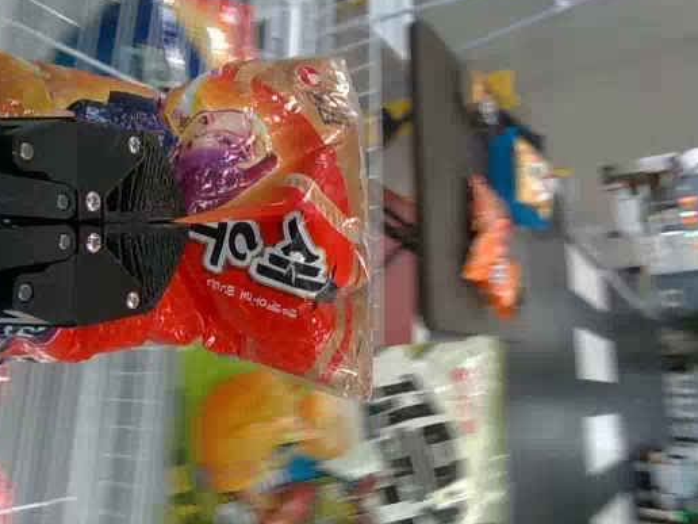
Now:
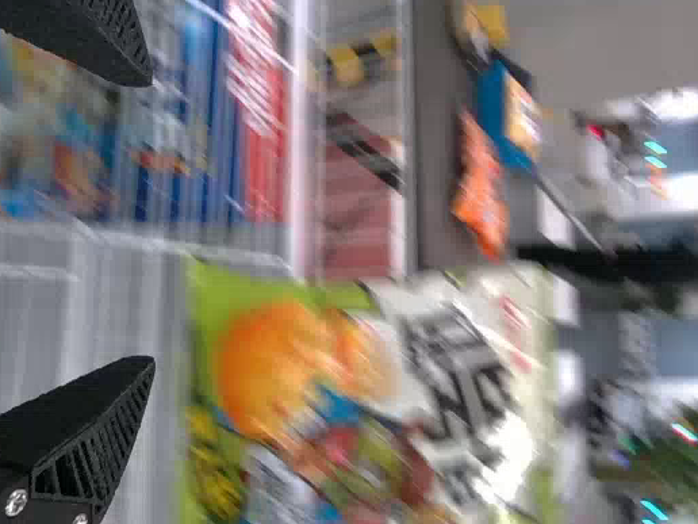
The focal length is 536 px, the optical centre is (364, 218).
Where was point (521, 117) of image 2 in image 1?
[531, 180]
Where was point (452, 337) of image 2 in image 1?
[407, 407]
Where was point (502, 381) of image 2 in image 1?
[453, 447]
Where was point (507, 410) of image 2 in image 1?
[456, 475]
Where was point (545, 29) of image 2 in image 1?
[555, 93]
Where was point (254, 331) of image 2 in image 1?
[230, 399]
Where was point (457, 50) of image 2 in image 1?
[467, 118]
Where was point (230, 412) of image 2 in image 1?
[207, 472]
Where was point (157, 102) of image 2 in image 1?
hidden
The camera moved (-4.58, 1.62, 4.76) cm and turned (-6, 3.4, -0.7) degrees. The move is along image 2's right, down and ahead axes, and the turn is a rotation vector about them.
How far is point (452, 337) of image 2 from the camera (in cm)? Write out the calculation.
In image 1: (407, 407)
Lens distortion: small
With the camera's turn undone = (407, 407) rotated by (6, -3.4, 0.7) degrees = (372, 346)
Shift in x = 372 - 452 = -80 px
Pixels from centre = 372 - 364 = 8 px
Depth = (focal length * move right - pixels from centre * move ahead) / shift = (536 * (-4.58) - 8 * 4.76) / (-80) = (-2454.88 - 38.08) / (-80) = -2492.96 / (-80) = 31.2 cm
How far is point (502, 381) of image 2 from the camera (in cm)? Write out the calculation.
In image 1: (453, 447)
Lens distortion: small
With the camera's turn undone = (453, 447) rotated by (6, -3.4, 0.7) degrees = (416, 383)
Shift in x = 416 - 502 = -86 px
Pixels from centre = 416 - 364 = 52 px
Depth = (focal length * move right - pixels from centre * move ahead) / shift = (536 * (-4.58) - 52 * 4.76) / (-86) = (-2454.88 - 247.52) / (-86) = -2702.4 / (-86) = 31.4 cm
